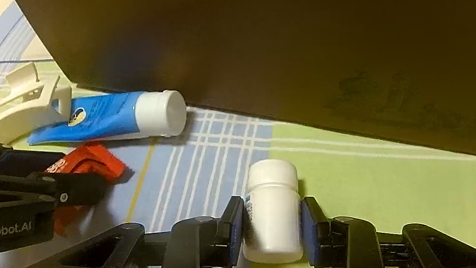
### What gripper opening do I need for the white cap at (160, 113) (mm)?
32 mm

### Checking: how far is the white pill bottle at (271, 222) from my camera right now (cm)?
12.8 cm

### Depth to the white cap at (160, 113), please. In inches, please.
7.3 in

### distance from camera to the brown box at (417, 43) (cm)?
12.5 cm

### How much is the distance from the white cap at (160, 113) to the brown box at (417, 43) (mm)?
141 mm

